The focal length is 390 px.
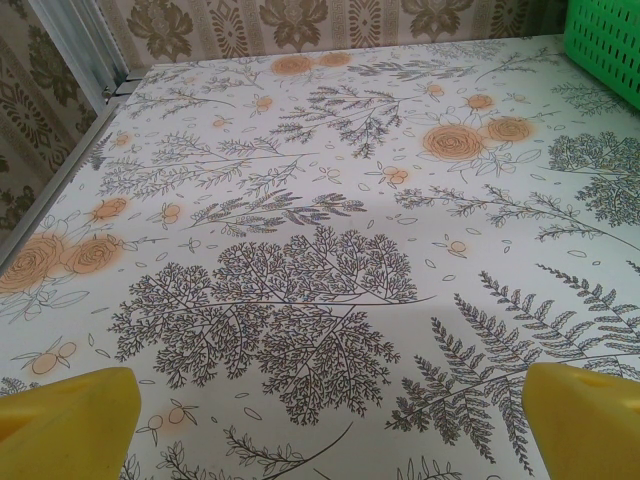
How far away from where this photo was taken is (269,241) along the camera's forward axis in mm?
225

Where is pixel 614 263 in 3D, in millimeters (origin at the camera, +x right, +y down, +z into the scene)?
(145, 11, 192)

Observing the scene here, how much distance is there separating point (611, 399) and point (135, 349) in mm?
188

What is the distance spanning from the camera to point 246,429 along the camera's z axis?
6.27 inches

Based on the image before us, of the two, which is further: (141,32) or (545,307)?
(141,32)

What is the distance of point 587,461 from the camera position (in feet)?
0.237

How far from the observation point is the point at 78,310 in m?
0.206

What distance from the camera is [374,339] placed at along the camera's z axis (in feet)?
0.588

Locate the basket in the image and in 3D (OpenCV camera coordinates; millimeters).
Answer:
(605, 34), at (201, -147, 275)

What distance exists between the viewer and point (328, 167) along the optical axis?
26.2 centimetres

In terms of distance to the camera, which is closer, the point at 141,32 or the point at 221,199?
the point at 221,199

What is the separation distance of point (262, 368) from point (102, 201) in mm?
173

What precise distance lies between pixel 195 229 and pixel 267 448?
13.4 centimetres

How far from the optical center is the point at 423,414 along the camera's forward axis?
156 millimetres

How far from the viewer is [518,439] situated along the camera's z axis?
0.147m

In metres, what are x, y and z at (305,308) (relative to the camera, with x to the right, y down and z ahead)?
(-0.009, 0.034, 0.193)

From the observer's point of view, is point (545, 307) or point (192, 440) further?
point (545, 307)

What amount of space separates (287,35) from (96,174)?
0.788ft
